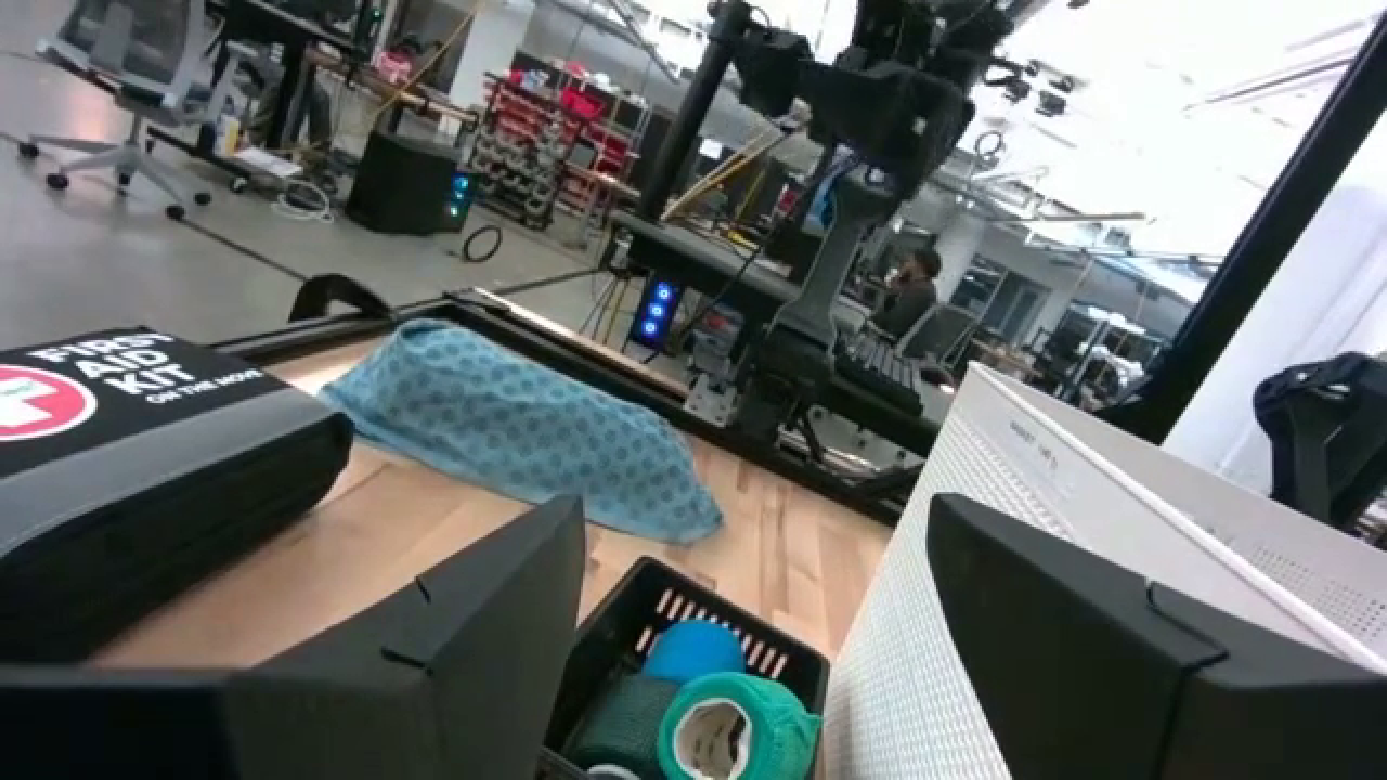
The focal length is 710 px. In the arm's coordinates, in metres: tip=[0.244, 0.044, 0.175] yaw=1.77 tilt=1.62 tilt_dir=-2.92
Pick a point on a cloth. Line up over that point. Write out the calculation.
Cloth: pixel (445, 397)
Going straight down, the gripper lands: below the image
Offset right in the image ≈ -0.134 m
Offset up in the image ≈ 0.355 m
Image right, in the arm's axes = (cos(yaw), sin(yaw)) = (cos(1.77), sin(1.77)) = (-0.198, 0.980)
Image up, in the arm's axes = (-sin(yaw), cos(yaw)) = (-0.980, -0.198)
Move = offset right × image right + offset up × image up = -0.134 × (-0.198, 0.980) + 0.355 × (-0.980, -0.198) = (-0.321, -0.202) m
Target = tip + move = (0.244, 0.044) + (-0.321, -0.202) = (-0.077, -0.158) m
Distance to move = √((-0.321)² + (-0.202)²) = 0.379 m
Lined up before the move (within 0.02 m)? 0.379 ≥ 0.02, so no
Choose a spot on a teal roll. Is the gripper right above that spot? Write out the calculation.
Teal roll: pixel (740, 729)
Going straight down, the gripper lands: below the image
Offset right in the image ≈ 0.063 m
Offset up in the image ≈ 0.119 m
Image right, in the arm's axes = (cos(yaw), sin(yaw)) = (cos(1.77), sin(1.77)) = (-0.198, 0.980)
Image up, in the arm's axes = (-sin(yaw), cos(yaw)) = (-0.980, -0.198)
Move = offset right × image right + offset up × image up = 0.063 × (-0.198, 0.980) + 0.119 × (-0.980, -0.198) = (-0.129, 0.038) m
Target = tip + move = (0.244, 0.044) + (-0.129, 0.038) = (0.115, 0.082) m
Distance to move = √((-0.129)² + 0.038²) = 0.134 m
Lined up (within 0.02 m)? 0.134 ≥ 0.02, so no
